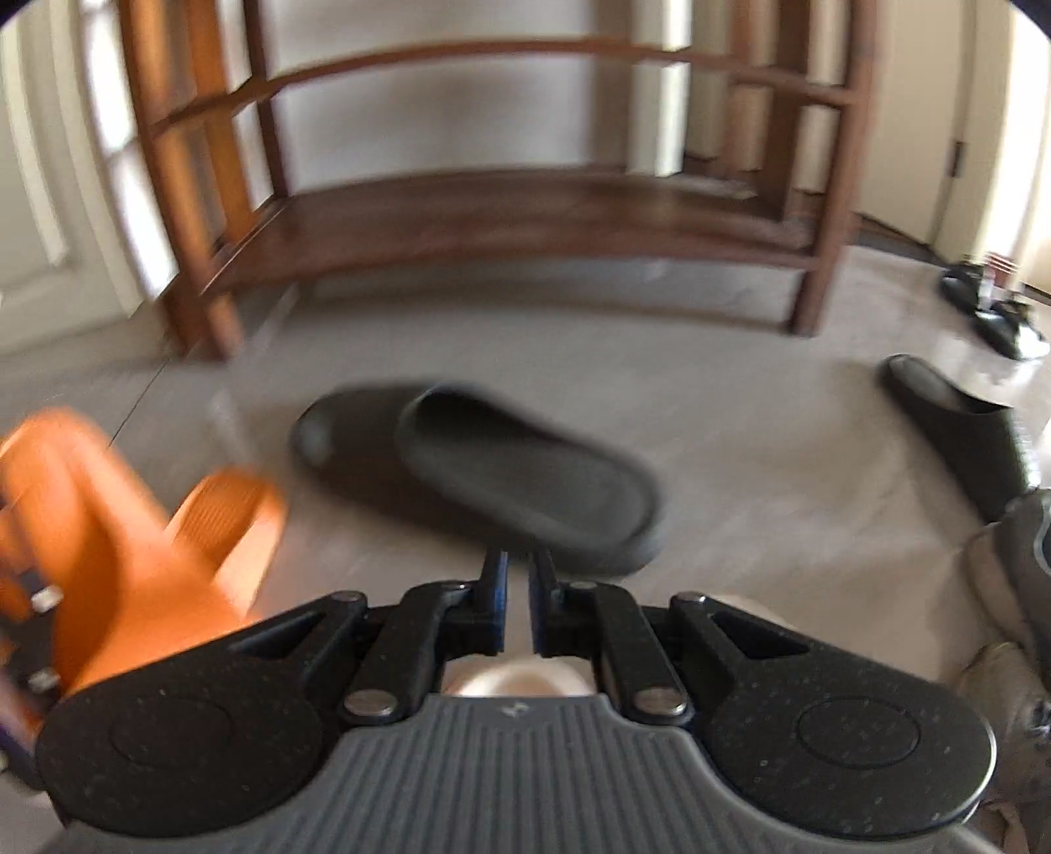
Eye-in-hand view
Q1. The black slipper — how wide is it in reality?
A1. Roughly 97 mm.

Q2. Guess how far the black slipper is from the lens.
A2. The depth is 318 mm.

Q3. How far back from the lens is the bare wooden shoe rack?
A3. 473 mm from the camera.

